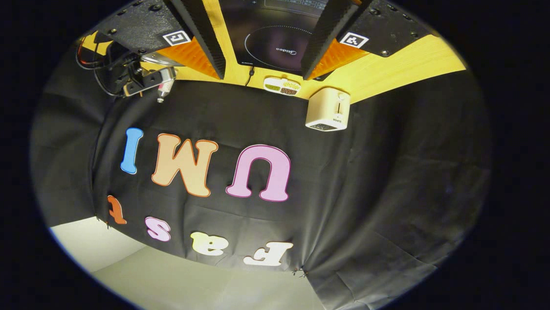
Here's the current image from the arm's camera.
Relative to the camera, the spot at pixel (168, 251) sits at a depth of 75.1 centimetres.
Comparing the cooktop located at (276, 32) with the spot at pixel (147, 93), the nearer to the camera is the cooktop located at (276, 32).
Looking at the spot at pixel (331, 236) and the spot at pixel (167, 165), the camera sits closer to the spot at pixel (167, 165).
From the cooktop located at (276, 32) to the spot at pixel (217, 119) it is 57.9 centimetres.
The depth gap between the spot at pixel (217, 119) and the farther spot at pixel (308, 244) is 17.8 centimetres.
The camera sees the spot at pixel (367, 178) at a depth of 66.0 centimetres.
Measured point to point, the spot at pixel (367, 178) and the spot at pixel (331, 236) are 47.0 centimetres apart.
